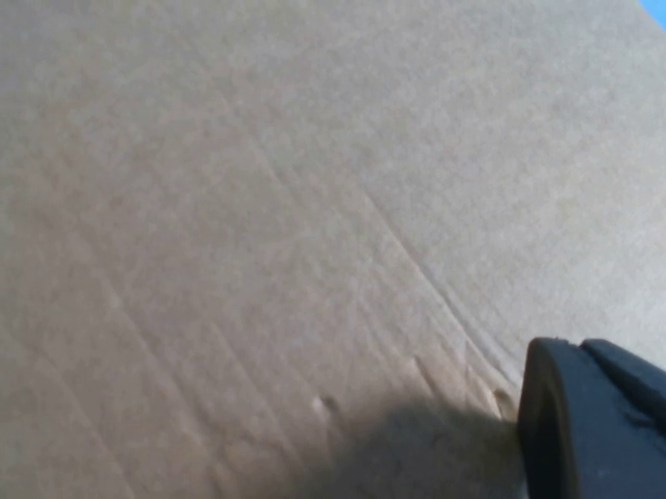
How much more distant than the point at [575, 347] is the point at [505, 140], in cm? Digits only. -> 5.3
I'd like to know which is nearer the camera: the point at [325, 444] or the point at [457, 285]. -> point at [325, 444]
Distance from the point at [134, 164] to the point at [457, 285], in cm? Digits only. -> 6.6
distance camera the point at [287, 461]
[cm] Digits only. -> 9.4
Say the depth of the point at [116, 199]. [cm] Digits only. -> 10.7
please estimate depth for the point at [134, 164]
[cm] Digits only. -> 11.3
